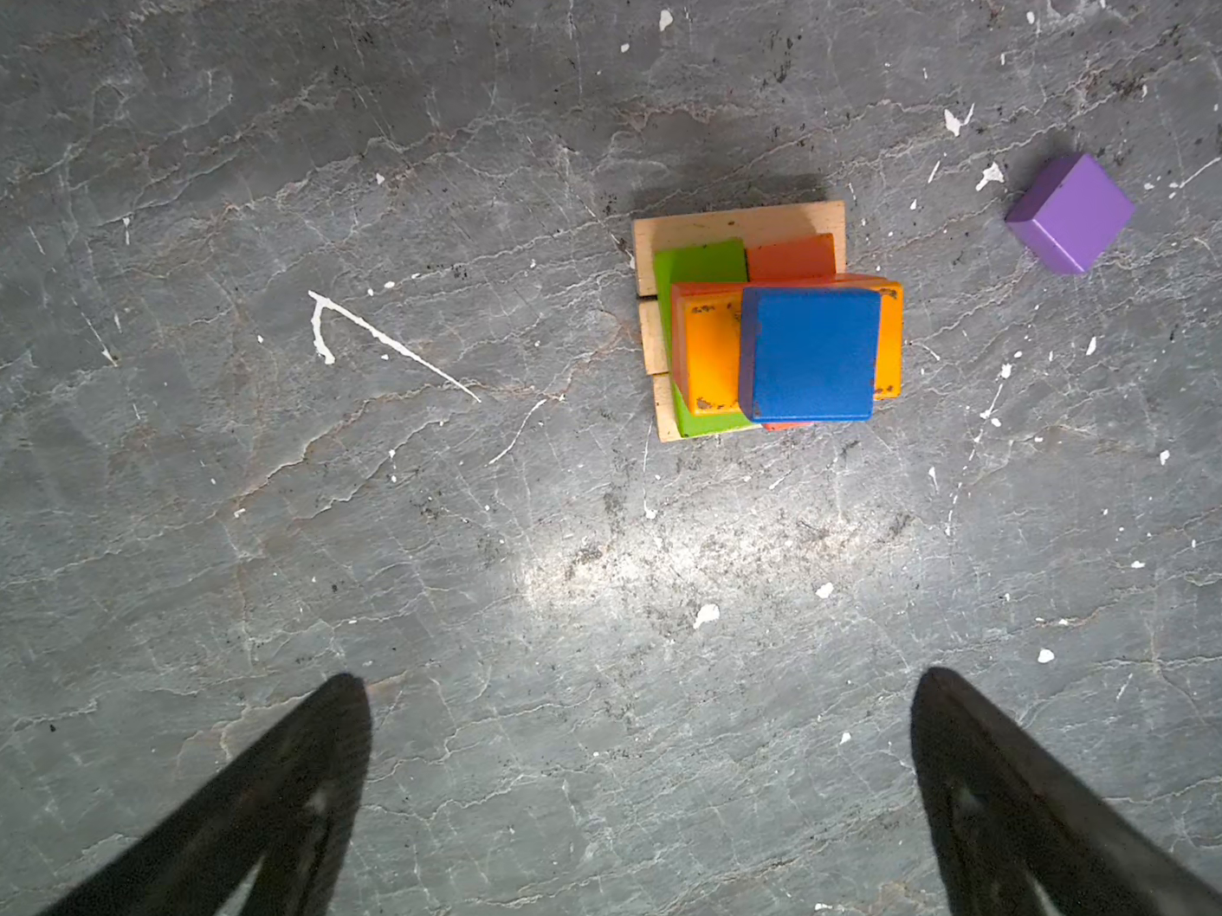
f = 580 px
For someone standing across from the camera and looking straight back at it, is the purple cube at (1074,209) to the right or left of the blue block at (809,329)?
(A) right (B) left
(B) left
Pushing the blue block at (809,329) in a straight line until it touches the purple cube at (1074,209): which way does the blue block at (809,329) travel in the camera's view, left or right?
(A) left (B) right
(B) right
Would a camera move just long enough to touch the purple cube at (1074,209) be too short to touch the blue block at (809,329)?
(A) no (B) yes
(A) no
If a lamp at the camera lit two equally pale objects, which would get less light, the blue block at (809,329) or the purple cube at (1074,209)?
(A) the purple cube (B) the blue block
(A) the purple cube
